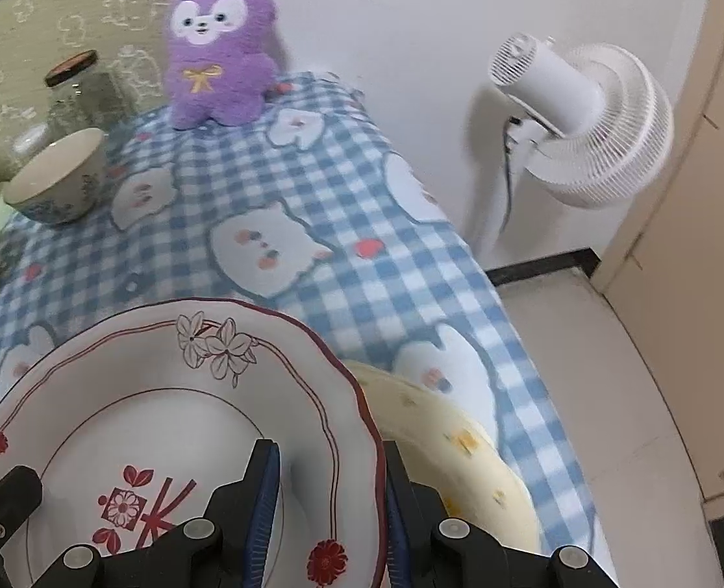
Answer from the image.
### Estimate the distance between the camera and the spot at pixel (x=445, y=100).
63.3 cm

### What's the depth to the yellow plate located at (x=463, y=458)?
15.7 cm

### Give me the range from the camera to the spot at pixel (x=370, y=183).
34.2 cm

### From the camera, how far is the spot at pixel (x=15, y=563)?
7.9 cm

### For the log: distance between the spot at pixel (x=60, y=403) and the yellow plate located at (x=463, y=458)?
17.5 cm

